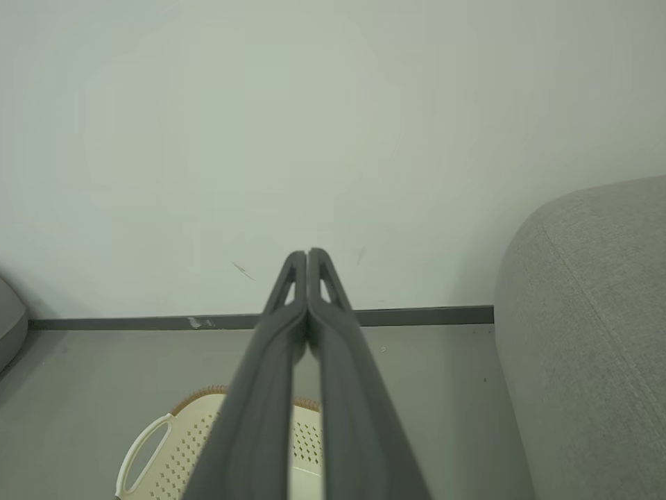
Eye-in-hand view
the point at column 587, row 448 further from lens than the point at column 552, row 382
A. Yes B. No
B

Is the point at column 113, row 473 nearer the camera than the point at column 155, row 339, or is it the reverse?
A. the point at column 113, row 473 B. the point at column 155, row 339
A

Is the point at column 594, row 382 more than 6 inches from where the picture was taken?
A. No B. Yes
B

How far is the point at column 182, row 301 from me, looking through this camera?
A. 46.5 inches B. 31.8 inches
B

distance from camera to the point at column 207, row 27?
A. 26.5 inches B. 17.6 inches C. 11.7 inches D. 7.8 inches
B

how far between the point at column 594, row 382 and the point at column 113, row 473
A. 10.3 inches B. 48.0 inches C. 17.2 inches D. 28.7 inches
D

Q: distance between the point at column 587, row 448 and the point at column 552, row 382?
A. 2.5 inches B. 4.5 inches
A

Please give distance of the point at column 182, row 301 from the point at column 155, row 339.
A. 6.2 inches B. 3.0 inches
A

